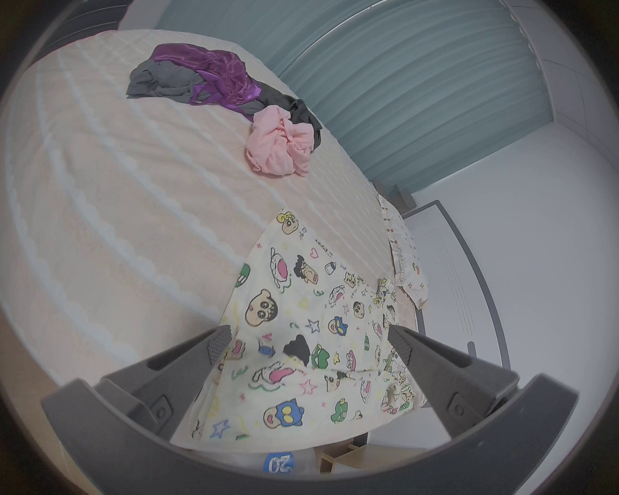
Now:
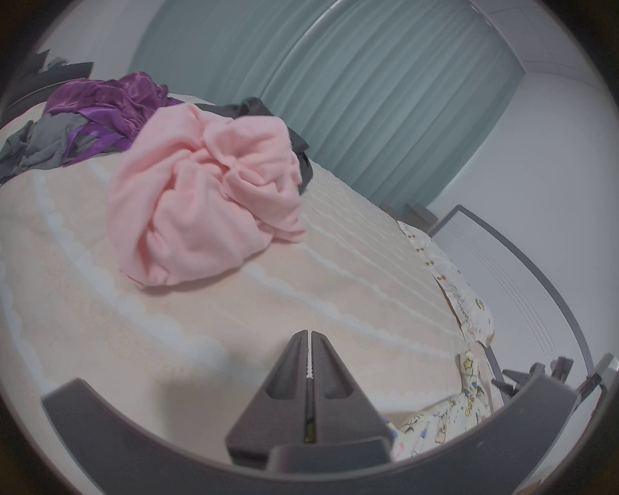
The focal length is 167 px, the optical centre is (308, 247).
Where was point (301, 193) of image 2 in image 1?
[310, 154]
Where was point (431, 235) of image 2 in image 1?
[405, 215]
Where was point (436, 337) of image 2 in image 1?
[366, 257]
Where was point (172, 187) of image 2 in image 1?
[275, 143]
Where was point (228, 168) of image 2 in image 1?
[290, 141]
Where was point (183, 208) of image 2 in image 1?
[279, 151]
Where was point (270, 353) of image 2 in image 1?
[290, 203]
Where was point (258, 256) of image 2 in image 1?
[289, 175]
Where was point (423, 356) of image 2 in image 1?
[352, 252]
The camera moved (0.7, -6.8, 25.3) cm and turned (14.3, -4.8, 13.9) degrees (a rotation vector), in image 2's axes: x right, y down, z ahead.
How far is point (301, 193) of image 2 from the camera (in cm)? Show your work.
Same point in image 1: (310, 154)
Lens distortion: too large to triangulate
Estimated depth ~ 35.1 cm
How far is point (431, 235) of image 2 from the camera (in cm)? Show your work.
Same point in image 1: (405, 215)
Lens distortion: too large to triangulate
Estimated depth ~ 111.7 cm
